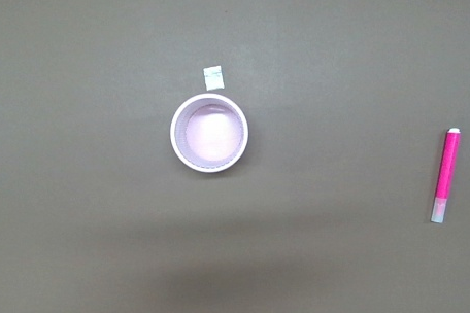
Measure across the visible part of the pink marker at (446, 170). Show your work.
Physical size ≈ 13.3 cm
Edge pixels: (436, 223), (454, 128)
Apparent size = √((454 − 436)² + (223 − 128)²) = 97 px
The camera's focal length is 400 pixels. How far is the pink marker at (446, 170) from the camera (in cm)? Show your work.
Distance = focal length × physical size ÷ apparent size = 400 × 13.3 ÷ 97 = 54.8 cm
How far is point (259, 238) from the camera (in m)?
0.581
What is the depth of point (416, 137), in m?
0.544
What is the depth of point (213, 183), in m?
0.565
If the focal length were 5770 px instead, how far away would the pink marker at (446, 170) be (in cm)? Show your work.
Distance = focal length × physical size ÷ apparent size = 5770 × 13.3 ÷ 97 = 791.1 cm
